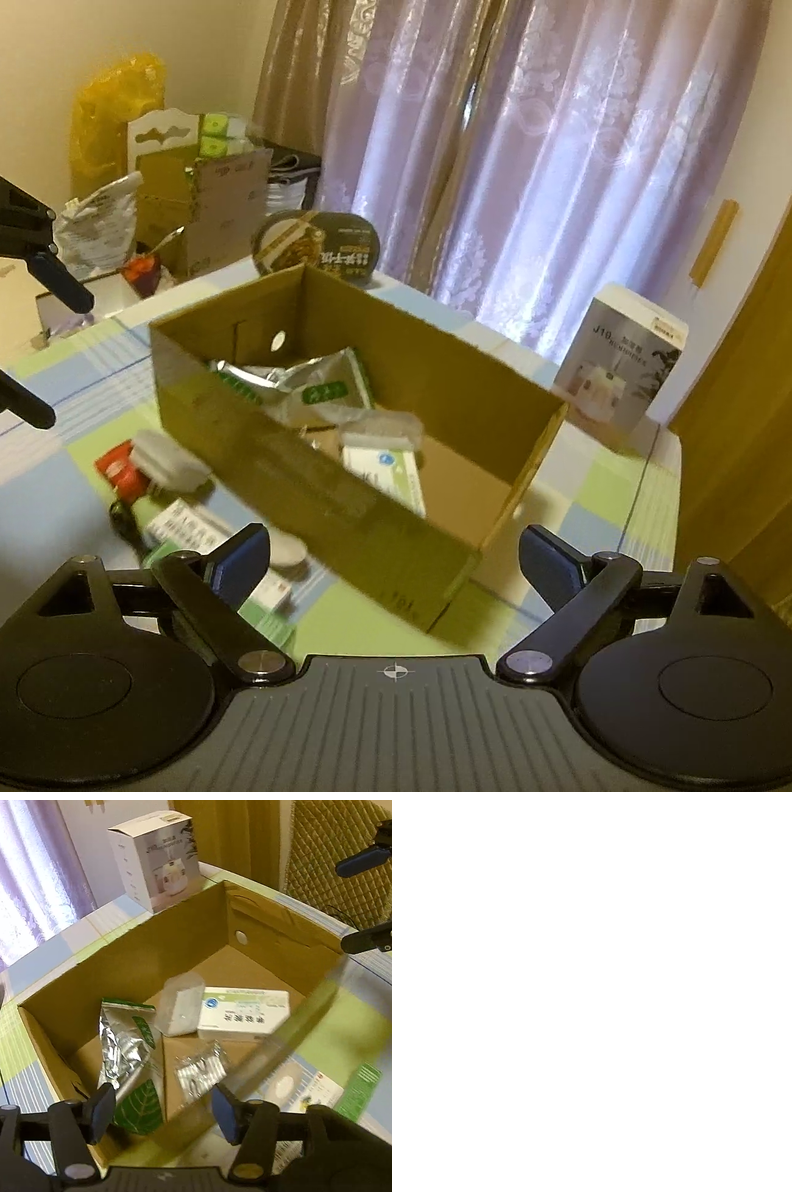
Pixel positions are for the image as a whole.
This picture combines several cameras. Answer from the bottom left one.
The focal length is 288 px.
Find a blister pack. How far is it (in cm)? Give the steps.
Location: (201, 1071)
Endpoints: (179, 1082), (228, 1060)
Size in pixels = sqrt((228 - 179)^2 + (1082 - 1060)^2) = 54 px
True size ≈ 6.6 cm
Depth = focal length * true size / size in pixels = 288 * 6.6 / 54 = 35.2 cm
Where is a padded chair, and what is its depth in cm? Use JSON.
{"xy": [340, 851], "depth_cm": 66.5}
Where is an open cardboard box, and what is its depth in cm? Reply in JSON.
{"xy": [131, 959], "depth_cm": 36.8}
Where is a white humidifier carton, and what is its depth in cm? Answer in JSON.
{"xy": [159, 859], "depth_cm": 48.7}
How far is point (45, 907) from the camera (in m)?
1.302
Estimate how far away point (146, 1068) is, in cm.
32.0
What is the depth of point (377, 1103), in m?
0.275
